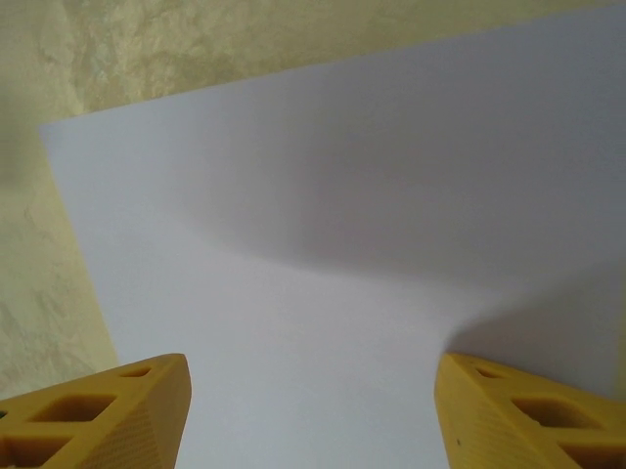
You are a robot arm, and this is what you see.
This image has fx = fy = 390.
distance camera the spot at (208, 262)
Give it in m.

0.131

distance camera the spot at (370, 149)
Give it in m.

0.086

distance camera the spot at (111, 275)
Give it in m.

0.171

distance camera the spot at (82, 368)
Give it in m.

0.232

distance camera the spot at (159, 326)
Give it in m.

0.164

